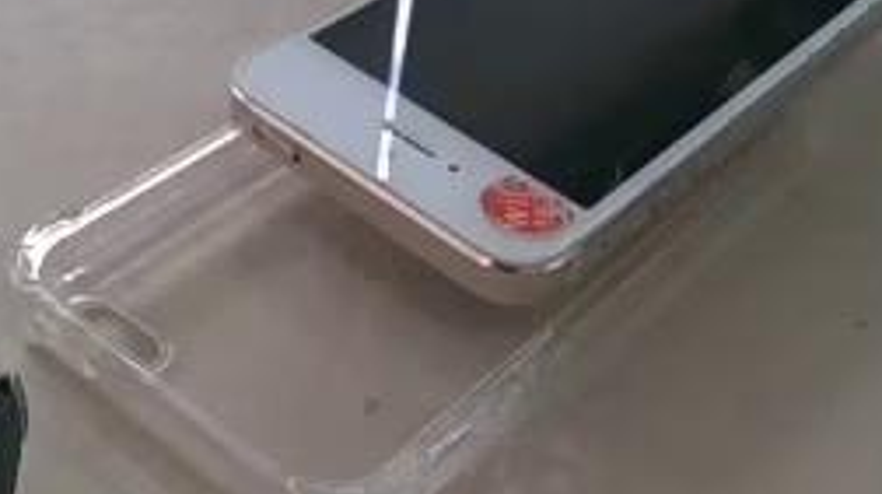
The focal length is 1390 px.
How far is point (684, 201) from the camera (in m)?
0.198
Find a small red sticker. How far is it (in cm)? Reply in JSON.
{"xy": [516, 204], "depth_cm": 17.4}
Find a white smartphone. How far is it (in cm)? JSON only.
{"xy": [523, 99], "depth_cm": 18.9}
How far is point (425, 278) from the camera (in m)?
0.185
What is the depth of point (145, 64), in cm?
21.0
